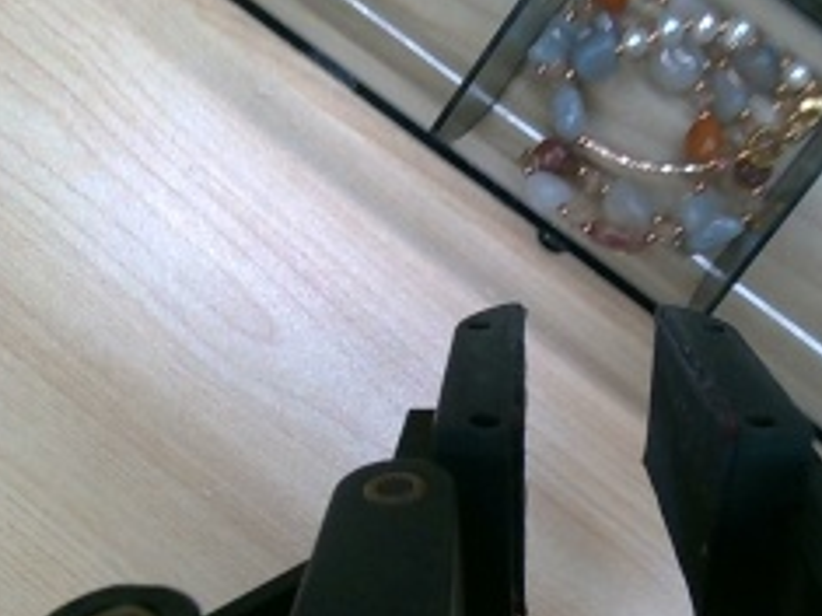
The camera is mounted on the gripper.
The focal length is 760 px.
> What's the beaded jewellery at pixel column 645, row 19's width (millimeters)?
Something like 56 mm.
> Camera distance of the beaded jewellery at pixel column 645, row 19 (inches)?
Depth: 6 in.
